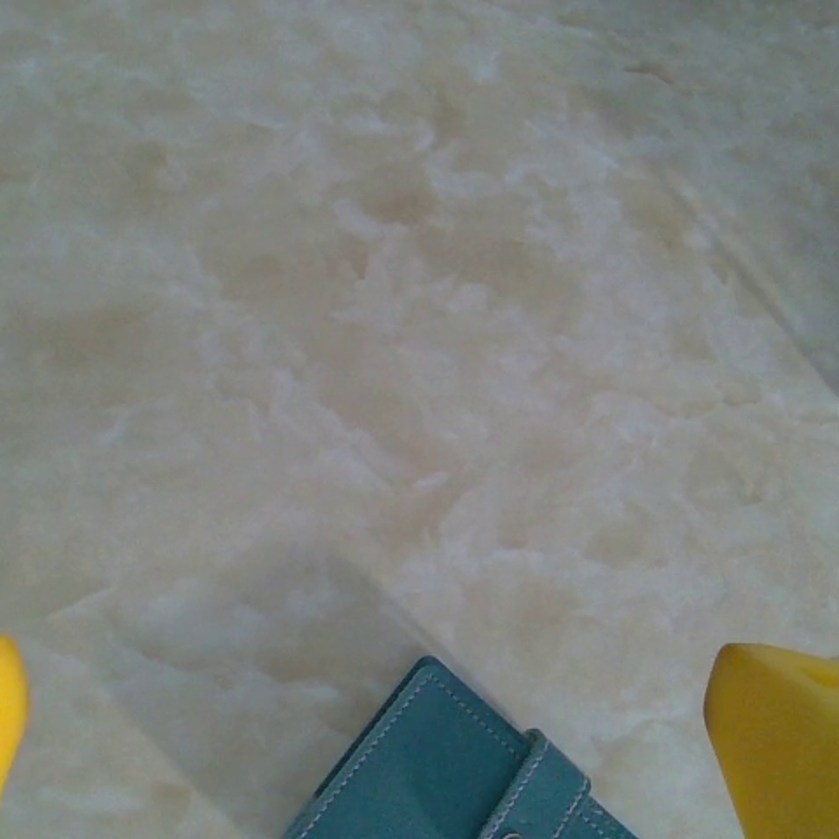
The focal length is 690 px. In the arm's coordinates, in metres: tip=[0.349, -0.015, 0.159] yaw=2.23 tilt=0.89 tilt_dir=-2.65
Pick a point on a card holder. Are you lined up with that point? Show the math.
Card holder: at (439, 768)
Where the gripper would land, going straight down: (275, 709)
Offset right in the picture ≈ 0.050 m
Offset up in the picture ≈ -0.017 m
Picture right, in the arm's axes = (cos(yaw), sin(yaw)) = (cos(2.23), sin(2.23)) = (-0.612, 0.790)
Picture up, in the arm's axes = (-sin(yaw), cos(yaw)) = (-0.790, -0.612)
Move = offset right × picture right + offset up × picture up = 0.050 × (-0.612, 0.790) + (-0.017) × (-0.790, -0.612) = (-0.017, 0.050) m
Goal = tip + move = (0.349, -0.015) + (-0.017, 0.050) = (0.332, 0.035) m
Distance to move = √((-0.017)² + 0.050²) = 0.053 m
Lined up (within 0.02 m)? 0.053 ≥ 0.02, so no
